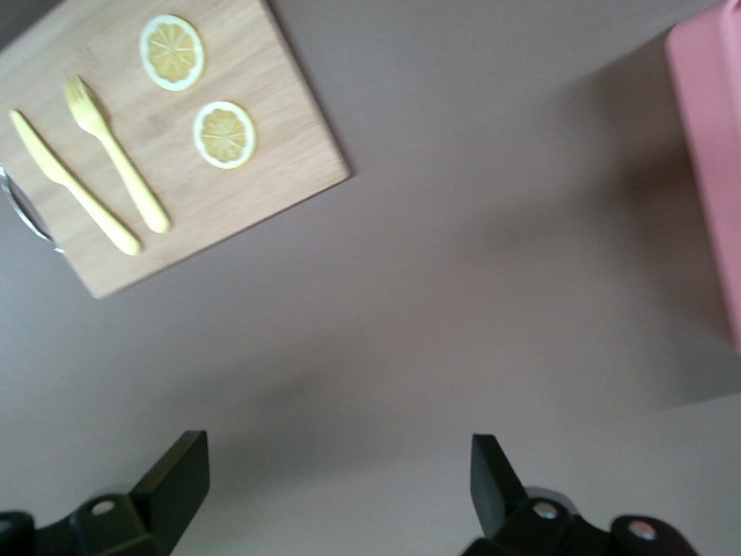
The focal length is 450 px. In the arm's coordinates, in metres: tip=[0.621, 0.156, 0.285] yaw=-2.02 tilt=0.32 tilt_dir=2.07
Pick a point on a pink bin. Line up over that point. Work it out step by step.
Pink bin: pixel (703, 45)
Where the gripper would land: (416, 233)
Offset right in the image ≈ 0.183 m
Offset up in the image ≈ 0.149 m
Image right, in the arm's axes = (cos(yaw), sin(yaw)) = (cos(-2.02), sin(-2.02)) = (-0.434, -0.901)
Image up, in the arm's axes = (-sin(yaw), cos(yaw)) = (0.901, -0.434)
Move = offset right × image right + offset up × image up = 0.183 × (-0.434, -0.901) + 0.149 × (0.901, -0.434) = (0.055, -0.230) m
Goal = tip + move = (0.621, 0.156) + (0.055, -0.230) = (0.676, -0.074) m
Length of the move = √(0.055² + (-0.230)²) = 0.236 m
Lined up already (within 0.02 m)? 0.236 ≥ 0.02, so no
